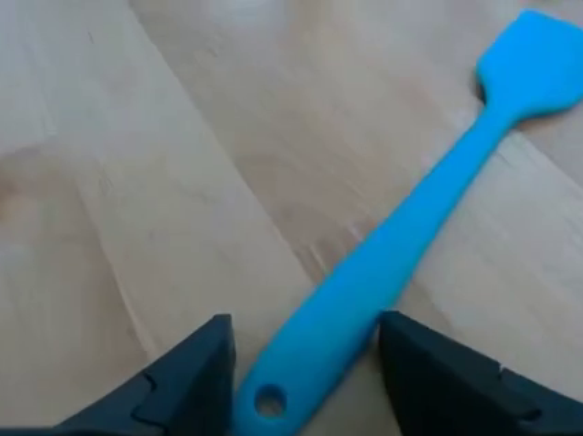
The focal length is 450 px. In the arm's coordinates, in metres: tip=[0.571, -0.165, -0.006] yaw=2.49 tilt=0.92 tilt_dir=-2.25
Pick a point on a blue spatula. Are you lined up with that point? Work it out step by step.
Blue spatula: pixel (545, 61)
Going straight down, the gripper lands at: (301, 328)
Offset right in the image ≈ 0.070 m
Offset up in the image ≈ 0.071 m
Image right, in the arm's axes = (cos(yaw), sin(yaw)) = (cos(2.49), sin(2.49)) = (-0.795, 0.606)
Image up, in the arm's axes = (-sin(yaw), cos(yaw)) = (-0.606, -0.795)
Move = offset right · image right + offset up · image up = 0.070 · (-0.795, 0.606) + 0.071 · (-0.606, -0.795) = (-0.099, -0.014) m
New position = tip + move = (0.571, -0.165) + (-0.099, -0.014) = (0.472, -0.179) m
Distance to move = √((-0.099)² + (-0.014)²) = 0.100 m
Lined up (within 0.02 m)? 0.100 ≥ 0.02, so no
